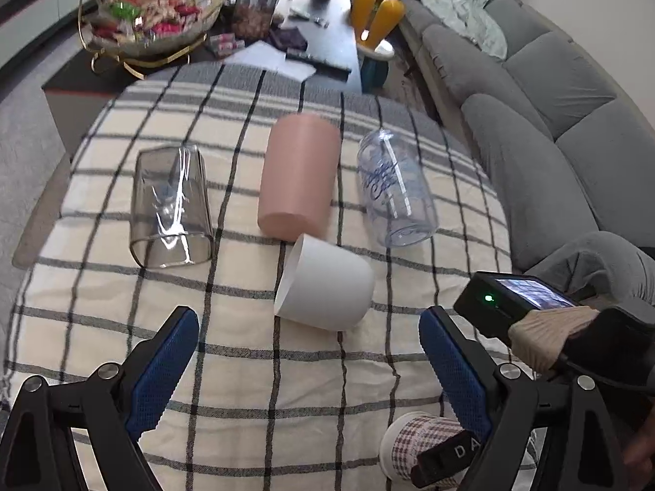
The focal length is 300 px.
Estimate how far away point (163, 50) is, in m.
0.42
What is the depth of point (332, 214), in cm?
31.9
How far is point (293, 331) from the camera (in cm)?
24.6
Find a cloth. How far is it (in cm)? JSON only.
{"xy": [269, 431], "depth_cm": 19.7}
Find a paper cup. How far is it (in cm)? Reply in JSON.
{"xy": [327, 285], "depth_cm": 20.9}
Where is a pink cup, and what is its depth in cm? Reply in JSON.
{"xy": [302, 152], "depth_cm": 26.3}
